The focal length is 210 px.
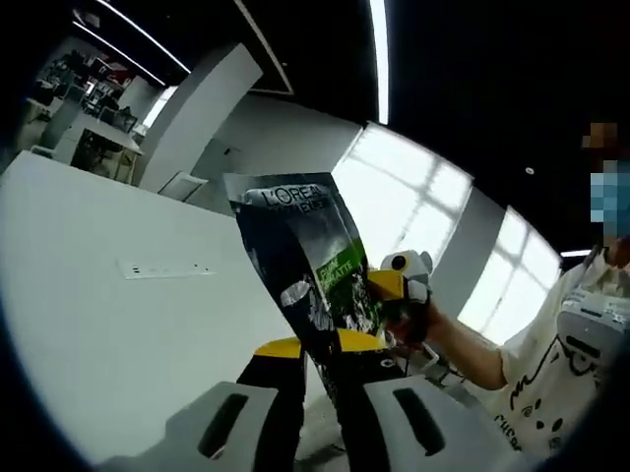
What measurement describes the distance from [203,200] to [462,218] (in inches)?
148.30

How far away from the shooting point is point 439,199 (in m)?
2.36

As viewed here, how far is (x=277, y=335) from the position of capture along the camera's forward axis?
1.449ft

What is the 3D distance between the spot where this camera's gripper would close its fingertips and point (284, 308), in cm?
3.6

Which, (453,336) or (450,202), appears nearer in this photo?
(453,336)

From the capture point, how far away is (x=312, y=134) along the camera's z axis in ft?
9.05

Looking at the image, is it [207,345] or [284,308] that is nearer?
[284,308]

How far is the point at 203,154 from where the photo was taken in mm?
2999

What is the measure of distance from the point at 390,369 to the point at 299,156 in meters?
2.93

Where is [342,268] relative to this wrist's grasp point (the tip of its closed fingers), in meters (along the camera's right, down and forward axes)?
(0.018, -0.027, 0.018)

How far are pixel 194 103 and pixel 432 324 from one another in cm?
288.0

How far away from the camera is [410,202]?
2.44 m

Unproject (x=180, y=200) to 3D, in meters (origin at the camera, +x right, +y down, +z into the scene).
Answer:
(-0.920, -0.232, 1.143)

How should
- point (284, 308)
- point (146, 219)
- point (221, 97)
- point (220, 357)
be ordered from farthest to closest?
point (221, 97) > point (146, 219) > point (220, 357) > point (284, 308)

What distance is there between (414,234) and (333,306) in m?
2.55

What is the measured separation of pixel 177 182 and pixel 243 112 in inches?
113.04

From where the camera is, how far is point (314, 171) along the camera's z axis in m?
2.69

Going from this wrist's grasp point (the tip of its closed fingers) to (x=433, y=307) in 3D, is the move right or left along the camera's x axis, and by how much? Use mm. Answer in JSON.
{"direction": "right", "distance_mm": 162}

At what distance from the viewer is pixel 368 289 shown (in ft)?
0.55

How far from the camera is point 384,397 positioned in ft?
0.15

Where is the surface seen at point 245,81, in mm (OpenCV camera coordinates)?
(-1047, -2179, 2209)

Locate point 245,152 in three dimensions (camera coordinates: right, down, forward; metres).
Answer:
(-1.135, -1.262, 2.877)

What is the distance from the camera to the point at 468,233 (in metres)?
2.19

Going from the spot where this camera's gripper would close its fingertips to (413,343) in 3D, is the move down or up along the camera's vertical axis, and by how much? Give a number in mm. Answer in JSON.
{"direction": "down", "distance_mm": 102}

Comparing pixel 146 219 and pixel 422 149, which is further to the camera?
pixel 422 149

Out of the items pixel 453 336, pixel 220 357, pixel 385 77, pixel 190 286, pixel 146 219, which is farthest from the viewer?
pixel 385 77

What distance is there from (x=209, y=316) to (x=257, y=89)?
3881 millimetres
